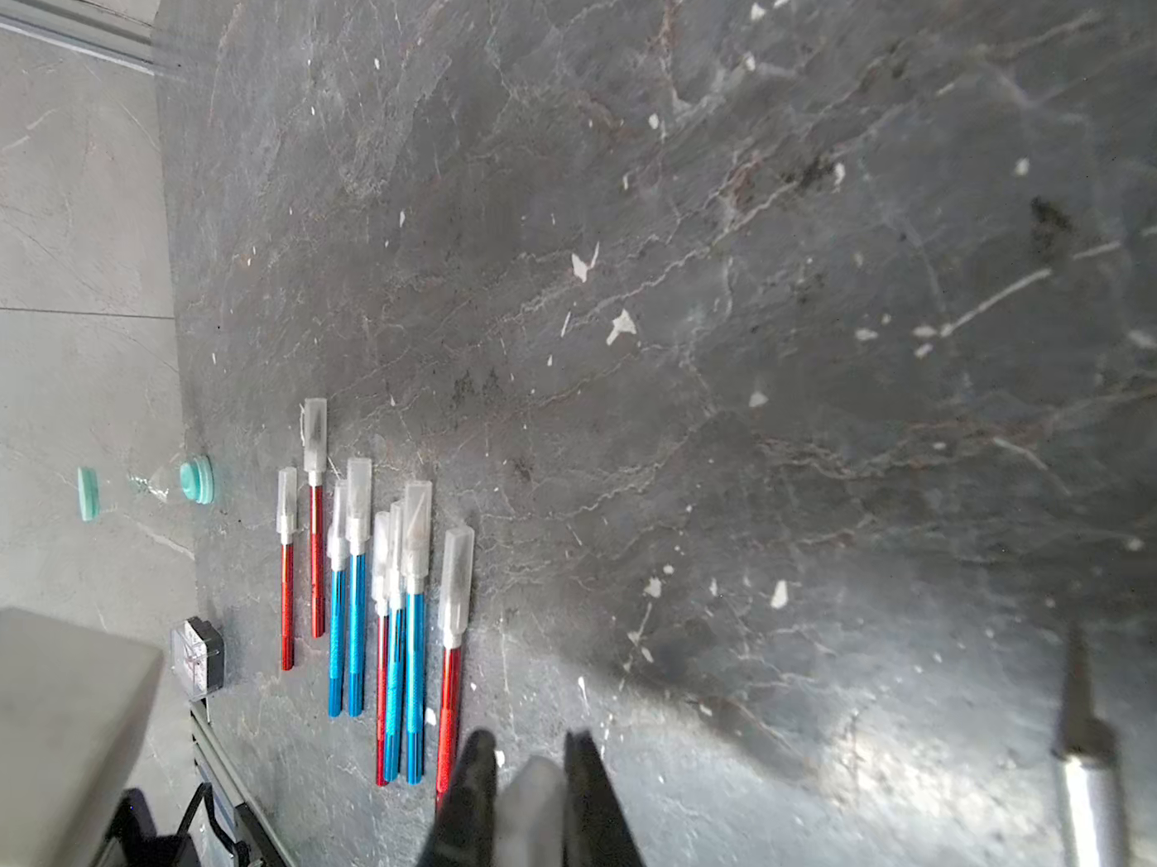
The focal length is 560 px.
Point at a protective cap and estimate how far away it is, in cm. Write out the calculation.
Location: (458, 540)
Endpoints: (450, 649), (461, 526)
Size in the image = sqrt((461 - 450)^2 + (649 - 526)^2) = 123 px
Physical size ≈ 5.0 cm
Depth = focal length * physical size / size in the image = 560 * 5.0 / 123 = 22.8 cm
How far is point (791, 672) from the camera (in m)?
0.137
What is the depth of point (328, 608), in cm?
34.1
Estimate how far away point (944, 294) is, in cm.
10.9
